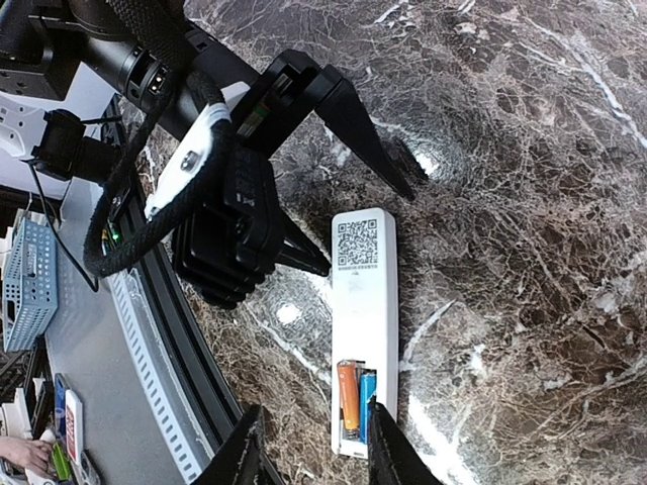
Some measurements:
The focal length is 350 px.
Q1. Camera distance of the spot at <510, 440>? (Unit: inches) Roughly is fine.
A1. roughly 6 in

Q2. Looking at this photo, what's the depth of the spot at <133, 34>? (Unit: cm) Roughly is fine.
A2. roughly 11 cm

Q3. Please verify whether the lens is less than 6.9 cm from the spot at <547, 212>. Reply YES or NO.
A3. NO

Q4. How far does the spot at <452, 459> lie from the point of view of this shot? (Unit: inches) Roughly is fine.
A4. roughly 6 in

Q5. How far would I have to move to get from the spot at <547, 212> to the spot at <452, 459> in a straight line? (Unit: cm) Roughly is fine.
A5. roughly 15 cm

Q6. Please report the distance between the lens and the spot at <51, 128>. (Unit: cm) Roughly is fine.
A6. roughly 34 cm

